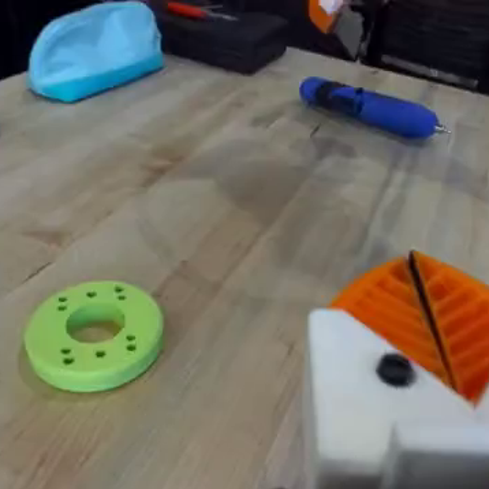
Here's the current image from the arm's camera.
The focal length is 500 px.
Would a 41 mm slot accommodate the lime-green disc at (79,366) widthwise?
No.
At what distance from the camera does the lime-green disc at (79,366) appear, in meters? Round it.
Somewhere near 0.31 m.
